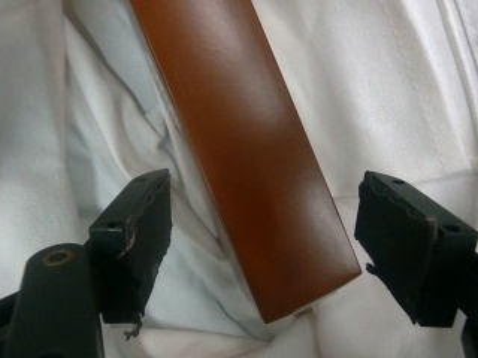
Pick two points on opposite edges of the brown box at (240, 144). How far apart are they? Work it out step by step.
True size ≈ 4.6 cm
Edges: (199, 162), (299, 120)
Apparent size = √((299 − 199)² + (162 − 120)²) = 108 px
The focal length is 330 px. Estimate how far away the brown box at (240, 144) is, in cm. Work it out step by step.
Depth = focal length × true size ÷ apparent size = 330 × 4.6 ÷ 108 = 14.1 cm
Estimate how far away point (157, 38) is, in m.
0.131
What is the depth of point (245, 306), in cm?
18.7
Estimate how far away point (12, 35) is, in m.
0.142
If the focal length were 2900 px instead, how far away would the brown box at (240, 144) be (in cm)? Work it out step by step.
Depth = focal length × true size ÷ apparent size = 2900 × 4.6 ÷ 108 = 123.5 cm
